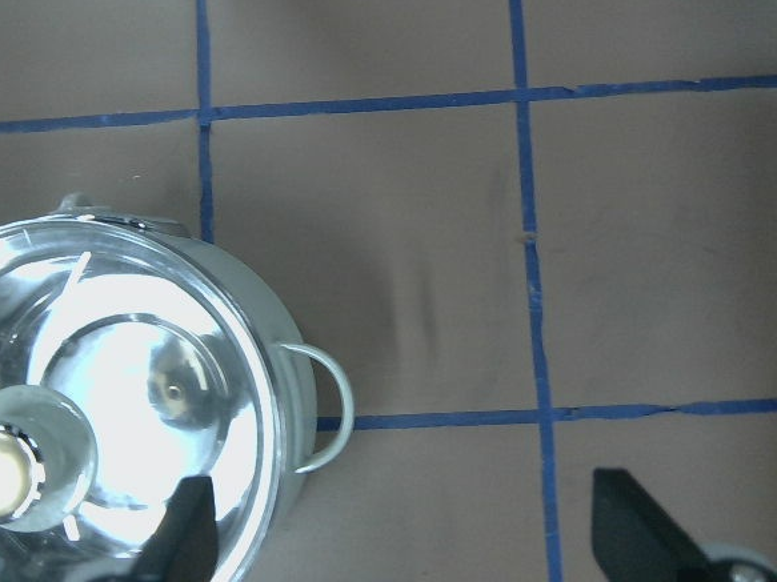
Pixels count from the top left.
Along the direction of approach, how far does the lid located at <85, 309> lie ahead of the tips in centimeters? Format: JSON
Answer: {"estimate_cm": 25.3}
How far should the hand move laterally to line up with the lid located at <85, 309> in centimeters? Format: JSON Use signs: + is right.
Answer: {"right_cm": -19.1}
